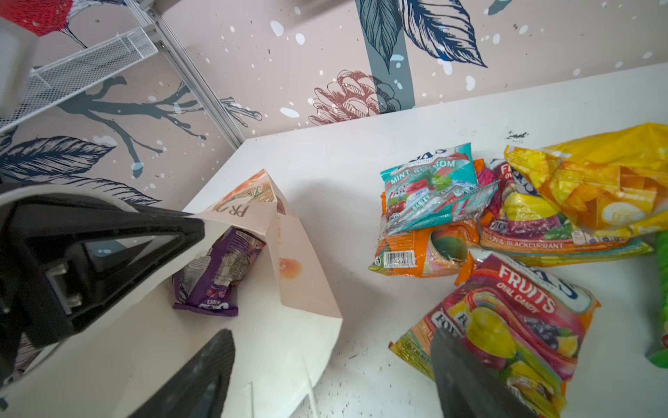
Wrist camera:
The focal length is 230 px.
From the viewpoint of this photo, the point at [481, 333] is 18 centimetres away.
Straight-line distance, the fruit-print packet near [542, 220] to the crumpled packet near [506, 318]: 10 centimetres.
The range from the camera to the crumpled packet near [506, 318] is 19 centimetres.
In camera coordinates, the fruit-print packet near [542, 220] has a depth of 22 centimetres.
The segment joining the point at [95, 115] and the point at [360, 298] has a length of 74 centimetres.
